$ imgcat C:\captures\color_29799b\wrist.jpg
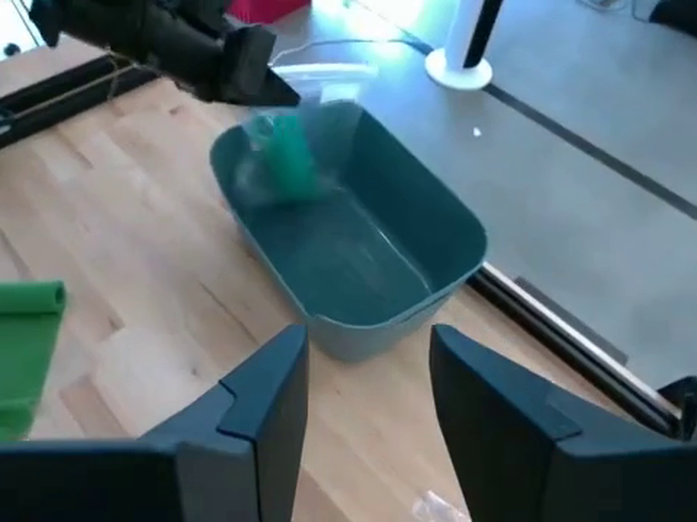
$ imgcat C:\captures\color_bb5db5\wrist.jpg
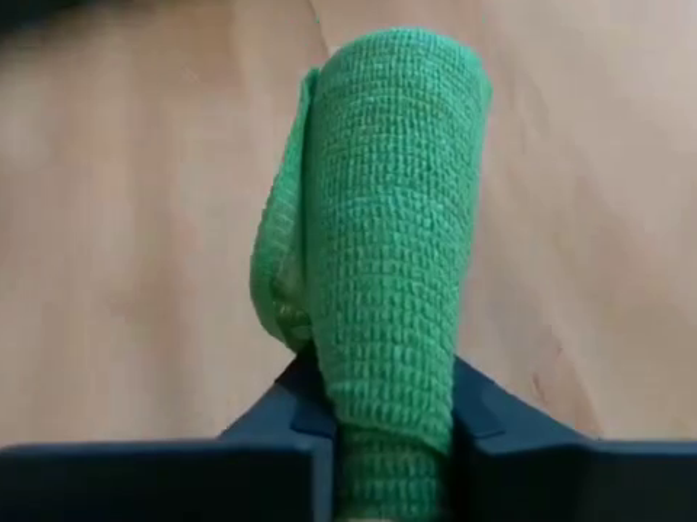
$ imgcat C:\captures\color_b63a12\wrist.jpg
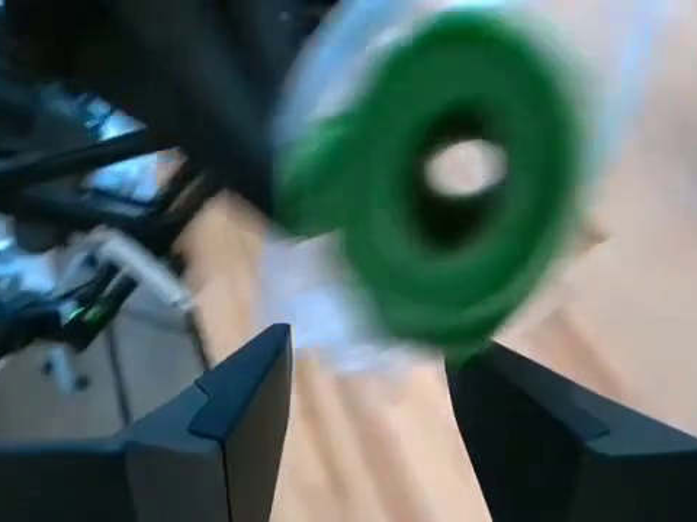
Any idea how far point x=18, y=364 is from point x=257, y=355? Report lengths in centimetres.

roughly 342.3 cm

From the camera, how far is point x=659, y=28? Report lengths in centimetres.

roughly 32.9 cm

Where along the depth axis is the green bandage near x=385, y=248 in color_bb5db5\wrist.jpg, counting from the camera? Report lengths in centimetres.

roughly 7.7 cm

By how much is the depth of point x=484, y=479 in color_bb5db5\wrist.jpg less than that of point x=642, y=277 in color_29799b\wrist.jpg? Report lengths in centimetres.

152.6 cm

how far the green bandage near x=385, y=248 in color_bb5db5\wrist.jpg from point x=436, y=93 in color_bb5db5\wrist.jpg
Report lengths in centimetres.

roughly 3.2 cm

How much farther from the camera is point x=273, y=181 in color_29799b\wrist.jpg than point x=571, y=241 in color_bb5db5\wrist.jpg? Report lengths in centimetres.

39.9 cm

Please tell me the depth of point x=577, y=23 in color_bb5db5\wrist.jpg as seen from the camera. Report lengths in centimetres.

roughly 21.2 cm

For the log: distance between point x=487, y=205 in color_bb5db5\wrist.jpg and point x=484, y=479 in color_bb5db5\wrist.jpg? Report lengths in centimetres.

roughly 13.9 cm

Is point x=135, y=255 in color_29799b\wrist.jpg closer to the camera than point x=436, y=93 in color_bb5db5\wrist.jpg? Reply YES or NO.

NO

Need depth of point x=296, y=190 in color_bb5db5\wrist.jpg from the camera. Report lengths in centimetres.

roughly 9.1 cm

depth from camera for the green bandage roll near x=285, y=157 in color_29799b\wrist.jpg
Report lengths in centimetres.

roughly 52.8 cm

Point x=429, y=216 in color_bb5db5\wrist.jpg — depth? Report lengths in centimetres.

roughly 8.0 cm

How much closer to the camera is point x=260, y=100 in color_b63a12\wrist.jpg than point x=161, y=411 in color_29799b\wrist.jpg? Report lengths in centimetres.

34.8 cm

